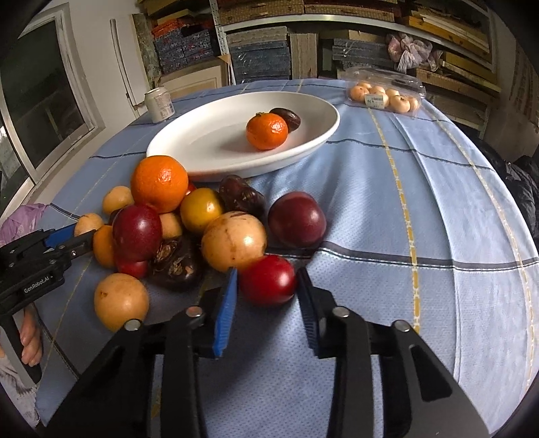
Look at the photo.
Suppose you list the objects from nearest to farthest relative to the camera. Is the red tomato at pixel x=268, y=282 listed later than the tangerine at pixel x=266, y=131? -> no
Raising the minimum range of a depth filter until one of the dark fruit at pixel x=296, y=219 or the tangerine at pixel x=266, y=131 is dropped, which goes first? -> the dark fruit
In top-left-origin pixel coordinates, is the y of the dark fruit at pixel x=296, y=219 minus the y of the tangerine at pixel x=266, y=131 positive or negative? -> positive
